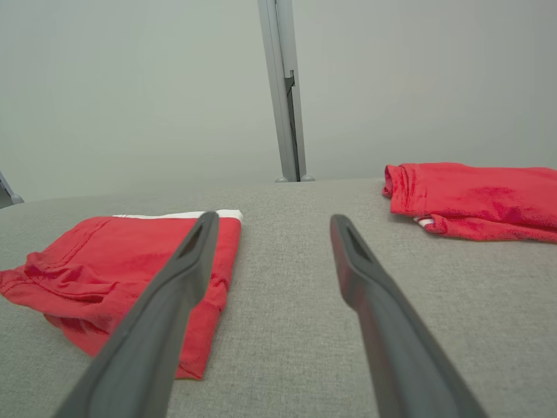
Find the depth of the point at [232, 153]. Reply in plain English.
Close to 30.0 in.
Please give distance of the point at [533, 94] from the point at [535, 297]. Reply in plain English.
Straight line: 23.2 in.
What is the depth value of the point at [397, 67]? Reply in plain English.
Depth: 23.7 in.
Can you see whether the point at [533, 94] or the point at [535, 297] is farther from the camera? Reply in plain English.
That would be the point at [533, 94].
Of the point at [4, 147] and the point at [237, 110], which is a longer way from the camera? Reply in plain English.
The more distant is the point at [4, 147].
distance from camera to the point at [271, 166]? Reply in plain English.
I'd estimate 30.1 in.
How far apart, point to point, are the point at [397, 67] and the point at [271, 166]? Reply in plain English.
About 14.5 in.
